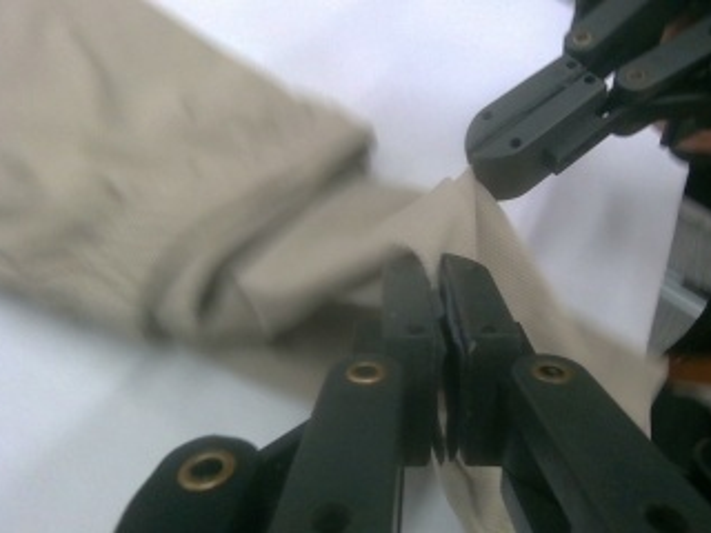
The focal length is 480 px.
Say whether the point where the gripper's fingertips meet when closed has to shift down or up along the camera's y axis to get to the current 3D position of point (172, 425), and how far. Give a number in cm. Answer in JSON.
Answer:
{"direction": "down", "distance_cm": 4.2}

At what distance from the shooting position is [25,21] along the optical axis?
23.6cm

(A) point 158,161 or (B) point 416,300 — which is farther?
(A) point 158,161

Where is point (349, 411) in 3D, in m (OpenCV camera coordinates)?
(-0.001, 0.019, 0.063)

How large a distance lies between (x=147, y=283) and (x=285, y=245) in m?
0.05

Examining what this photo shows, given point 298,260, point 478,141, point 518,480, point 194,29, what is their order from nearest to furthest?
point 518,480, point 478,141, point 298,260, point 194,29

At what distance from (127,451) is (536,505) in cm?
12.7

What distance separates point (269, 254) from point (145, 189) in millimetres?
62

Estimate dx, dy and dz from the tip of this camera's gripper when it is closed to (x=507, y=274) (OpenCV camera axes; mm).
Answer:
(24, -5, 13)

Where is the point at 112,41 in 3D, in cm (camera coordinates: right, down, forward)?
(-11.9, -11.1, 24.4)

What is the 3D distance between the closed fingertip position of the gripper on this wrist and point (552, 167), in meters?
0.06

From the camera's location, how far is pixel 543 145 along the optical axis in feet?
0.44

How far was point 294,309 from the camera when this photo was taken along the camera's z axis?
0.524 feet

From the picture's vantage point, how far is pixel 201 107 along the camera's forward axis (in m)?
0.23

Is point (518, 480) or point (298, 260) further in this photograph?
point (298, 260)

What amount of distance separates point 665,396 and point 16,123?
0.39 metres

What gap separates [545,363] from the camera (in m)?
0.07

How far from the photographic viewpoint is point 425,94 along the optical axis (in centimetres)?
28.8

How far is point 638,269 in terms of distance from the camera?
25.0 cm

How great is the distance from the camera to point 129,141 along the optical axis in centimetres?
21.2

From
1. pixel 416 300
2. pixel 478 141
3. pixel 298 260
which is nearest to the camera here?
pixel 416 300

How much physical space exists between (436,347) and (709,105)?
11.7 centimetres

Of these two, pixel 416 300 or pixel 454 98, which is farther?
pixel 454 98

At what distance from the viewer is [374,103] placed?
0.27 meters

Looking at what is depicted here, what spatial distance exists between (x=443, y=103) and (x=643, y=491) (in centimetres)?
27.0

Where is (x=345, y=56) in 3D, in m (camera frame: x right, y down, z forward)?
(-0.006, -0.125, 0.287)

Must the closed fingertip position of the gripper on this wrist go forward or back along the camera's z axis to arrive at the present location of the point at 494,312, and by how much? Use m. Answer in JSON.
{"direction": "back", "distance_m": 0.032}
